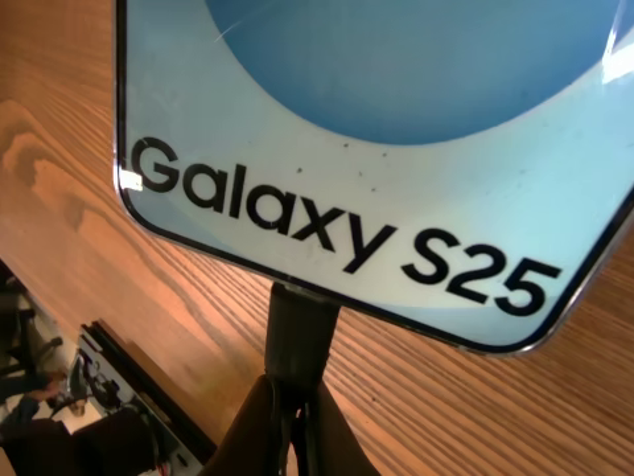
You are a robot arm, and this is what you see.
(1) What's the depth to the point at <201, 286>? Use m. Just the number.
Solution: 0.38
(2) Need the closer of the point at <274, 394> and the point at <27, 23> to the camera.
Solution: point at <274, 394>
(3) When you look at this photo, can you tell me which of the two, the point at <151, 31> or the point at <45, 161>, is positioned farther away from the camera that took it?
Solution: point at <45, 161>
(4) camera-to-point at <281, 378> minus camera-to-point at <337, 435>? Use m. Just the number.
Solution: 0.02
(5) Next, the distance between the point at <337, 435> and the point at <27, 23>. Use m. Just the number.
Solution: 0.64
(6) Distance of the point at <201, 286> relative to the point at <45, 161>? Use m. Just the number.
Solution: 0.30
